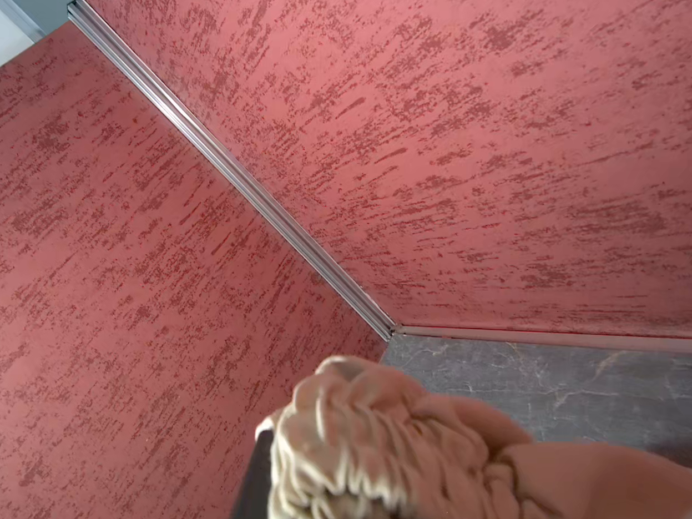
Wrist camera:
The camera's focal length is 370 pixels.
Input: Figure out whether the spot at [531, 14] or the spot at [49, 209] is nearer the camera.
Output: The spot at [531, 14]
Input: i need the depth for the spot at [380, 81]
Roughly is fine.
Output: 46 cm
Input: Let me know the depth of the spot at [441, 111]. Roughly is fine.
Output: 46 cm
